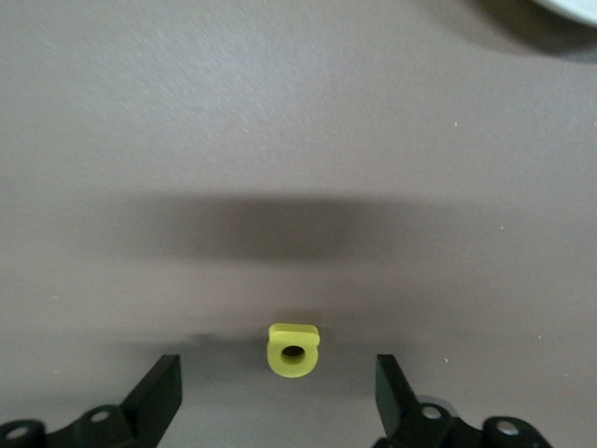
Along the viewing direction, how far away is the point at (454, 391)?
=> 19.8 centimeters
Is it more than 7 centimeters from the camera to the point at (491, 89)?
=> yes
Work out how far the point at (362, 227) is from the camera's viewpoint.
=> 17.2 centimeters
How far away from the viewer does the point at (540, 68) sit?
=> 16.4 centimeters
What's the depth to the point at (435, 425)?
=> 10.1 centimeters
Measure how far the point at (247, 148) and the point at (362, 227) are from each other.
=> 6.4 centimeters
